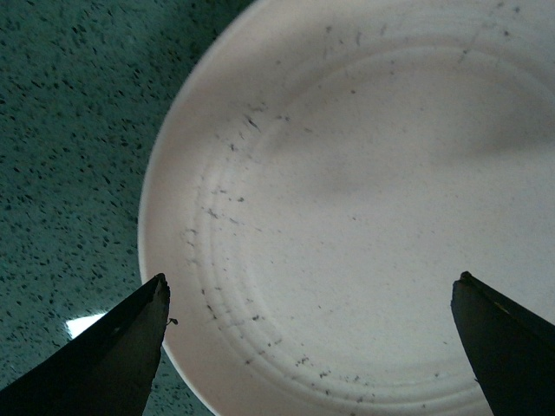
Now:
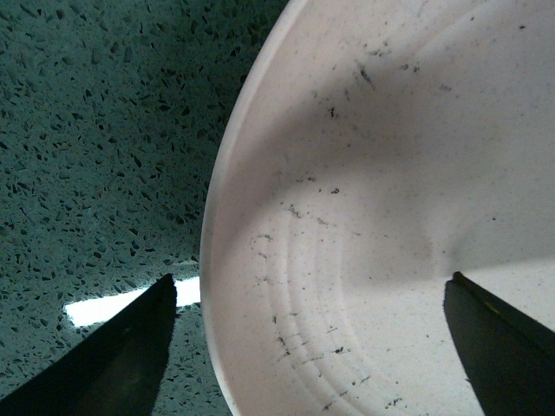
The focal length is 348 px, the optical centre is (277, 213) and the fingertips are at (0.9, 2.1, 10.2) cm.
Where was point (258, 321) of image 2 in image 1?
[190, 292]
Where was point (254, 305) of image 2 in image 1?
[185, 279]
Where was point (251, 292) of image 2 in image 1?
[182, 269]
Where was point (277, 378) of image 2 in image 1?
[206, 335]
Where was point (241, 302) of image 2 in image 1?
[174, 275]
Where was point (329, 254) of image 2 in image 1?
[241, 244]
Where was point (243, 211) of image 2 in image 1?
[172, 212]
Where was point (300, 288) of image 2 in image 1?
[221, 270]
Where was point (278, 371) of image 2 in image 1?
[207, 330]
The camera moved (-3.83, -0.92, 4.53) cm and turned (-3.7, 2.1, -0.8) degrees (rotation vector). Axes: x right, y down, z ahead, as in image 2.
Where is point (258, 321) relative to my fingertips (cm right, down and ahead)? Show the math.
Same point in image 1: (190, 292)
Lens distortion: small
Without the rotation = (190, 292) rotated by (3.7, -2.1, 0.8) degrees = (177, 268)
Parallax in x = 177 - 258 = -81 px
Pixels from centre = 177 - 277 = -100 px
Depth = (focal length · move right - pixels from centre · move ahead) / parallax = (348 · (-3.83) - (-100) · 4.53) / (-81) = (-1332.84 - (-453)) / (-81) = -879.84 / (-81) = 10.9 cm
Right of the camera = (x - centre x) · depth / focal length = (258 - 277) · 10.9 / 348 = -0.6 cm
Down from the camera = (y - centre y) · depth / focal length = (321 - 213) · 10.9 / 348 = 3.4 cm
From the fingertips = (right, down, depth) - fingertips = (-0.6, 3.4, 10.9) - (0.9, 2.1, 10.2) = (-1.5, 1.3, 0.7) cm
Between the fingers? maybe
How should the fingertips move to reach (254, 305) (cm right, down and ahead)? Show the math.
Same point in image 1: (185, 279)
Lens distortion: small
Without the rotation = (185, 279) rotated by (3.7, -2.1, 0.8) degrees = (171, 255)
Parallax in x = 171 - 254 = -83 px
Pixels from centre = 171 - 277 = -106 px
Depth = (focal length · move right - pixels from centre · move ahead) / parallax = (348 · (-3.83) - (-106) · 4.53) / (-83) = (-1332.84 - (-480.18)) / (-83) = -852.66 / (-83) = 10.3 cm
Right of the camera = (x - centre x) · depth / focal length = (254 - 277) · 10.3 / 348 = -0.7 cm
Down from the camera = (y - centre y) · depth / focal length = (305 - 213) · 10.3 / 348 = 2.7 cm
From the fingertips = (right, down, depth) - fingertips = (-0.7, 2.7, 10.3) - (0.9, 2.1, 10.2) = (-1.6, 0.6, 0.1) cm
Between the fingers? yes
